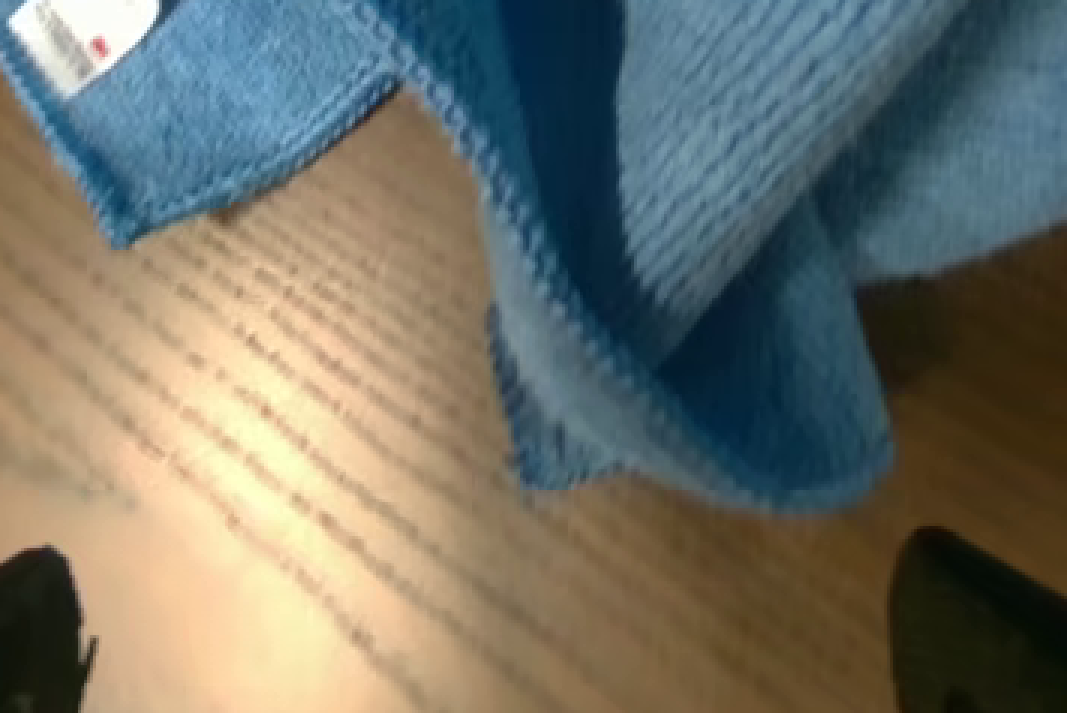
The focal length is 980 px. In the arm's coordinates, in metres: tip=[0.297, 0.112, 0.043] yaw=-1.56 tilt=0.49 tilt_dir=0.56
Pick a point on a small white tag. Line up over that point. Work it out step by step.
Small white tag: at (82, 22)
Spot straight below the gripper: (554, 488)
Offset right in the picture ≈ -0.081 m
Offset up in the picture ≈ 0.072 m
Picture right, in the arm's axes = (cos(yaw), sin(yaw)) = (cos(-1.56), sin(-1.56)) = (0.011, -1.000)
Picture up, in the arm's axes = (-sin(yaw), cos(yaw)) = (1.000, 0.011)
Move = offset right * picture right + offset up * picture up = -0.081 * (0.011, -1.000) + 0.072 * (1.000, 0.011) = (0.071, 0.082) m
New position = tip + move = (0.297, 0.112) + (0.071, 0.082) = (0.368, 0.194) m
Length of the move = sqrt(0.071^2 + 0.082^2) = 0.108 m
Lined up before moving (within 0.02 m)? 0.108 >= 0.02, so no
